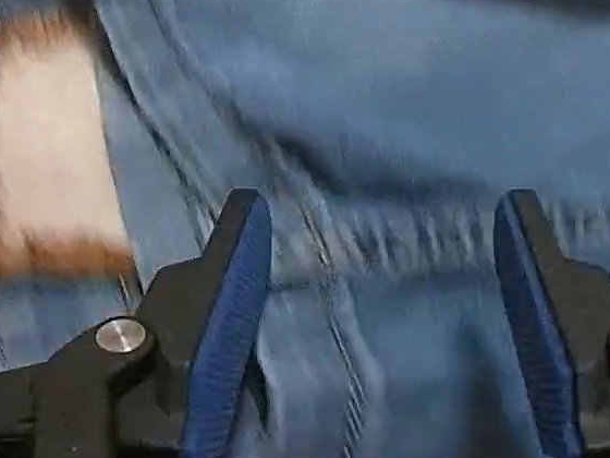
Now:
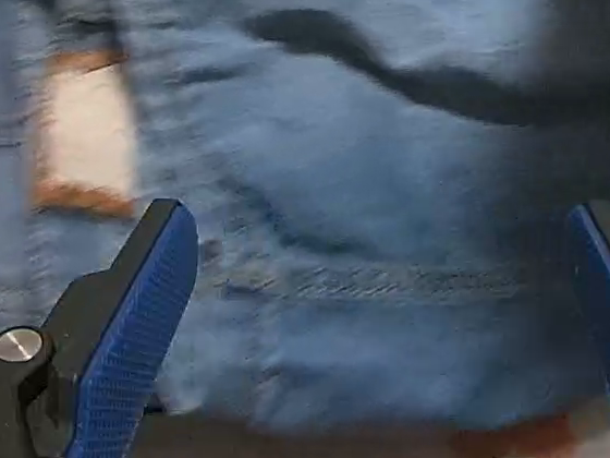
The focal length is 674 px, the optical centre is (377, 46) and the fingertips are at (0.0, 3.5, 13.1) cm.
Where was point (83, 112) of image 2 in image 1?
[38, 111]
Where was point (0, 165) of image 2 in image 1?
out of view
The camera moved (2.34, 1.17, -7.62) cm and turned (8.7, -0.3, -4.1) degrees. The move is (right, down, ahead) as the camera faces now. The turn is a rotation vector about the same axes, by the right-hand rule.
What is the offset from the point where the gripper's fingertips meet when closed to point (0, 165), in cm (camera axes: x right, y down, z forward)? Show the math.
Match in image 1: out of view, so can't triangulate
Depth ~ 22.3 cm
Right of the camera ~ -14.2 cm
Down from the camera ~ 4.5 cm
Offset = (right, down, depth) - fingertips = (-14.2, 4.5, 22.3) - (0.0, 3.5, 13.1) = (-14.2, 1.0, 9.2) cm
Between the fingers? no
